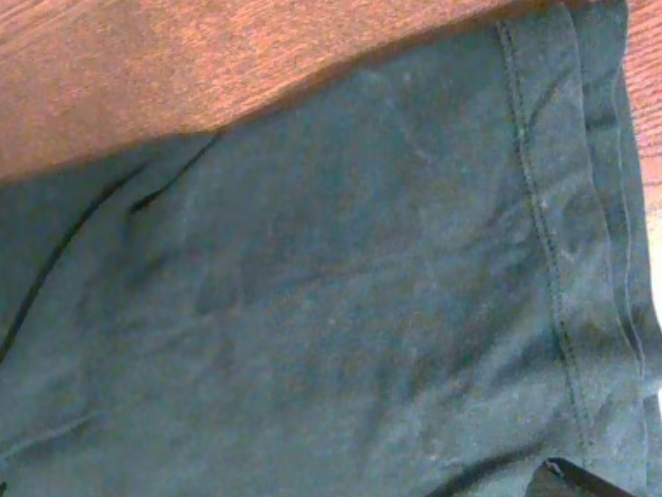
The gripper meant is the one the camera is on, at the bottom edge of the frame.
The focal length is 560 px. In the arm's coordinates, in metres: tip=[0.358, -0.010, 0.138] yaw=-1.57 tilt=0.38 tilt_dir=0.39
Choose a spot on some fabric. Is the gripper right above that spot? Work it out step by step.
Fabric: pixel (271, 331)
Going straight down, the gripper lands at: (317, 333)
Gap right in the picture ≈ -0.020 m
Gap up in the picture ≈ 0.000 m
Picture right, in the arm's axes = (cos(yaw), sin(yaw)) = (cos(-1.57), sin(-1.57)) = (0.001, -1.000)
Picture up, in the arm's axes = (-sin(yaw), cos(yaw)) = (1.000, 0.001)
Move = gap right × picture right + gap up × picture up = -0.020 × (0.001, -1.000) + 0.000 × (1.000, 0.001) = (0.000, 0.020) m
Goal = tip + move = (0.358, -0.010) + (0.000, 0.020) = (0.358, 0.010) m
Distance to move = √(0.000² + 0.020²) = 0.02000 m
Lined up (within 0.02 m)? 0.02000 ≥ 0.02, so no
